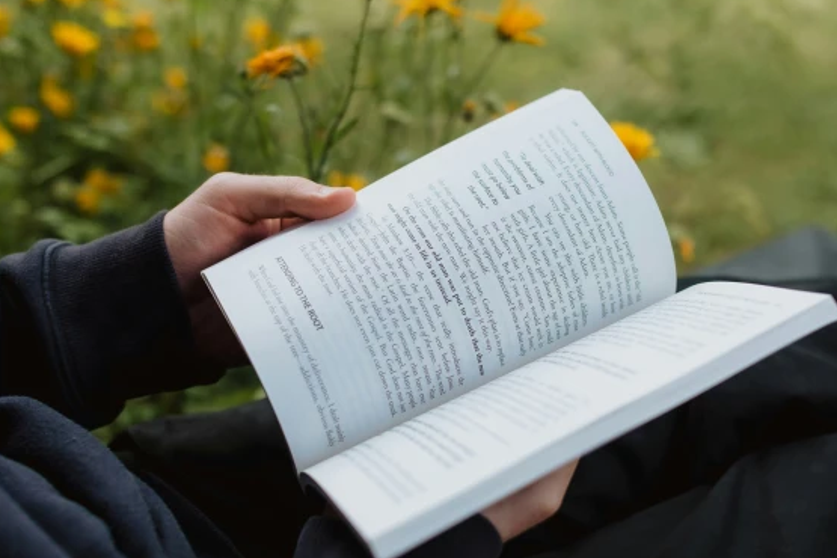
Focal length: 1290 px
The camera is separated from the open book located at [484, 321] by 52.8 centimetres.
